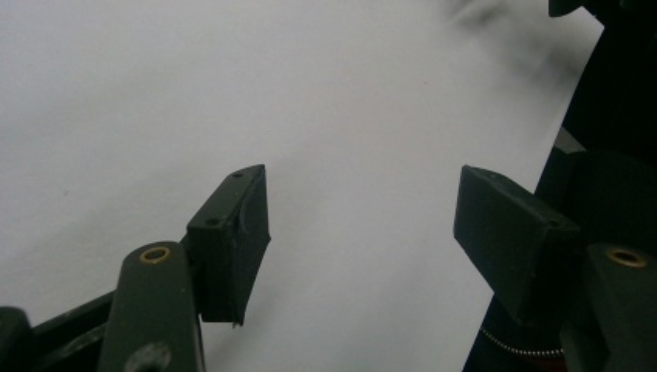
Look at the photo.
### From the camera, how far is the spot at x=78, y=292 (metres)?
0.124 m.

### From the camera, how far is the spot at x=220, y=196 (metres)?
0.083 m.

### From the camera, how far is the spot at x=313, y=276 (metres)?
0.159 m.

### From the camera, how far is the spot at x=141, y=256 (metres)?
0.069 m.

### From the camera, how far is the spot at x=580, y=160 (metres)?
0.308 m.

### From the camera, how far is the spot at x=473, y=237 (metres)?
0.097 m.

